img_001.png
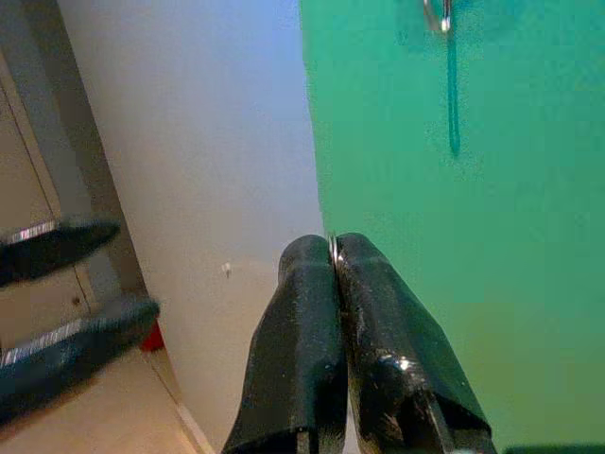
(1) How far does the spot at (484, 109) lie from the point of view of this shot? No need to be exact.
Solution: around 14 cm
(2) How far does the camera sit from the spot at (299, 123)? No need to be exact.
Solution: around 26 cm
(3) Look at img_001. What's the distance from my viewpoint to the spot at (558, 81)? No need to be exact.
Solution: around 12 cm
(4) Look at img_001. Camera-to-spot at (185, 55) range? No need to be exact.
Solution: around 36 cm
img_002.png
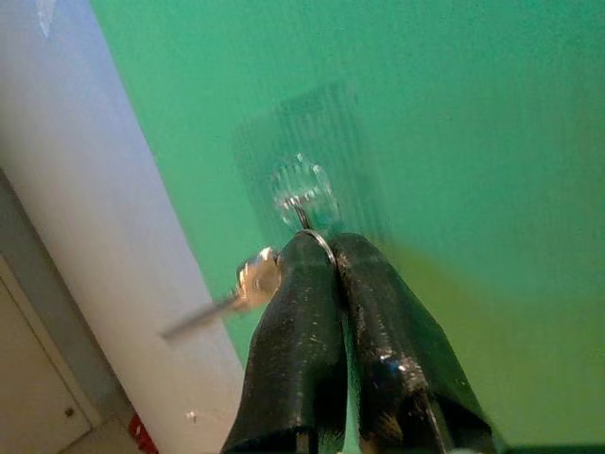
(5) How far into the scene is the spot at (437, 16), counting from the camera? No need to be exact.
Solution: around 8 cm
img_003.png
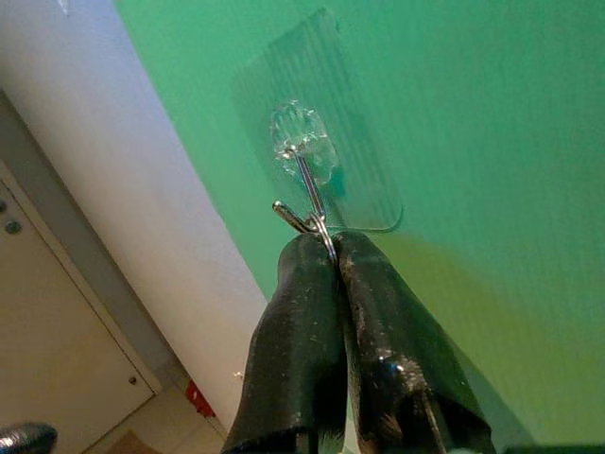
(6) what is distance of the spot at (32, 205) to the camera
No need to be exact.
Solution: around 93 cm
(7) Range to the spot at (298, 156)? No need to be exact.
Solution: around 11 cm
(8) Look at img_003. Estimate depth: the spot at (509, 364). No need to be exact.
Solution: around 10 cm
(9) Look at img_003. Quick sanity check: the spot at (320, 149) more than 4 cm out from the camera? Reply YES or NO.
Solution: YES
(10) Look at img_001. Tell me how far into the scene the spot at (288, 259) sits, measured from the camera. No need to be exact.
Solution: around 9 cm
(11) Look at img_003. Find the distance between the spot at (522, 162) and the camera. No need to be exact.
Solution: around 8 cm
